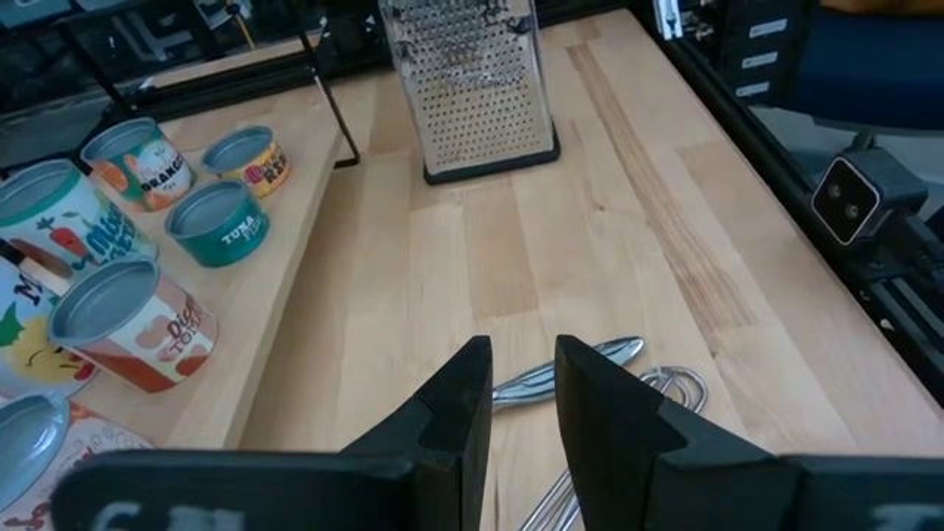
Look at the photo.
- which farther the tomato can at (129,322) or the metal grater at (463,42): metal grater
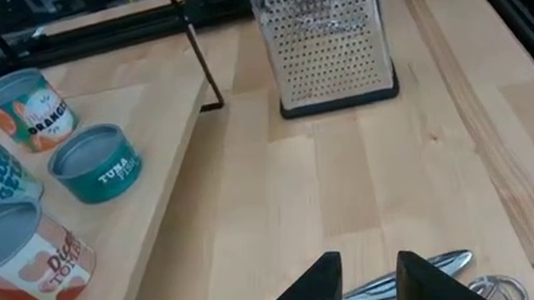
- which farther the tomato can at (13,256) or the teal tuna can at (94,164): teal tuna can
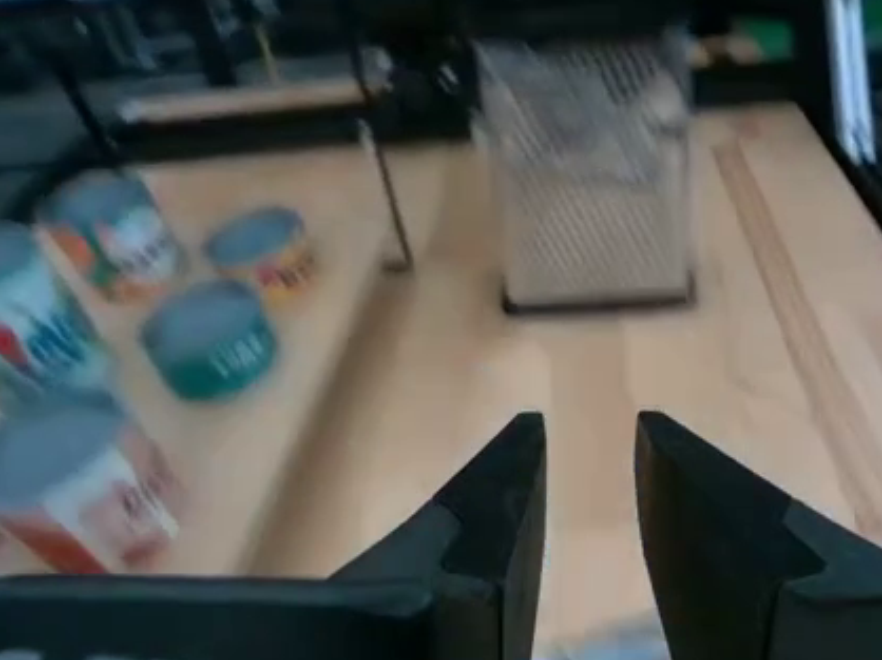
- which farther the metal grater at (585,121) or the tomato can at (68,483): metal grater
